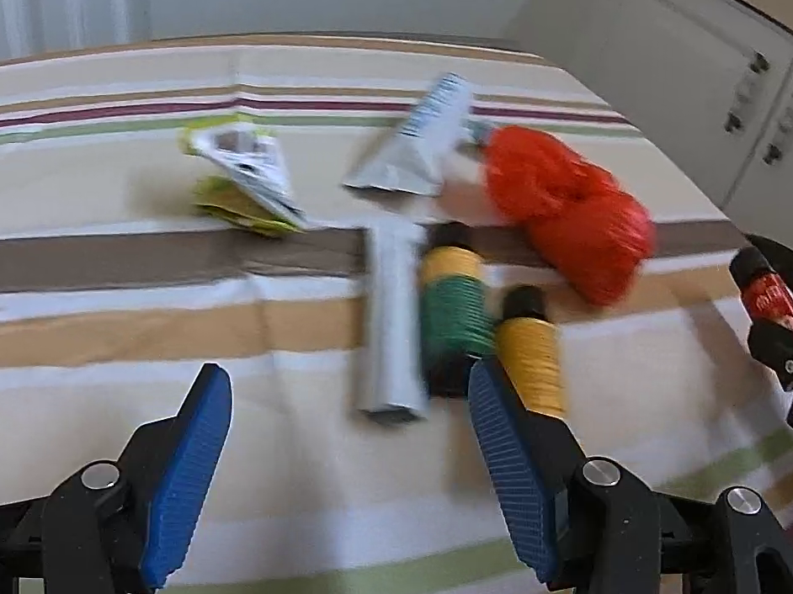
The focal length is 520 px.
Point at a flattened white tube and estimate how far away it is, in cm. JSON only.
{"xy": [418, 144], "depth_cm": 24.3}
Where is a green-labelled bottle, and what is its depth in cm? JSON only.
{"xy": [456, 312], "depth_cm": 16.6}
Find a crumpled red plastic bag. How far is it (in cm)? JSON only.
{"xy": [570, 211], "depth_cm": 19.9}
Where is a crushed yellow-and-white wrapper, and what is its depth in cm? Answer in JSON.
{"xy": [250, 177], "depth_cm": 19.7}
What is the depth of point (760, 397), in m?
0.168
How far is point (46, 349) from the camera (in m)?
0.155
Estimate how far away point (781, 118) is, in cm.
45.1
